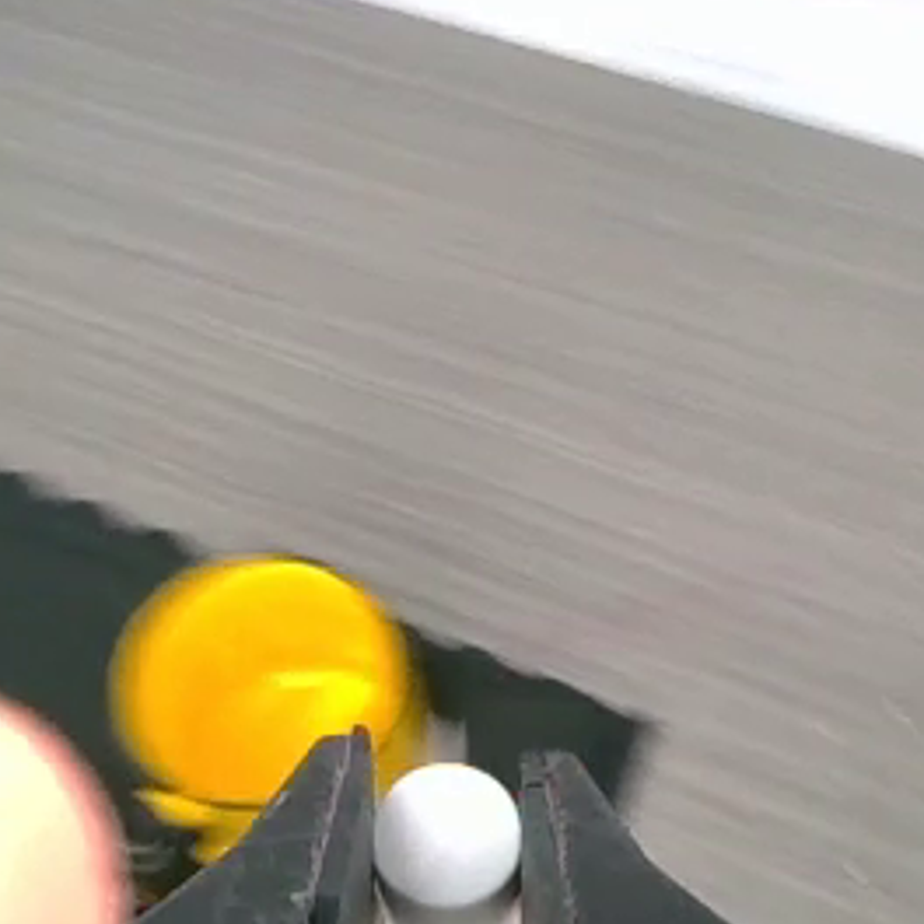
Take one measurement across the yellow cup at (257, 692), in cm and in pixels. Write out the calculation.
Real span ≈ 9.3 cm
Edge pixels: (127, 746), (402, 633)
Apparent span = sqrt((402 - 127)^2 + (746 - 633)^2) = 297 px
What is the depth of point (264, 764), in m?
0.499
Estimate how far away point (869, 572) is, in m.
0.528
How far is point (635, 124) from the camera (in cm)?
64.0
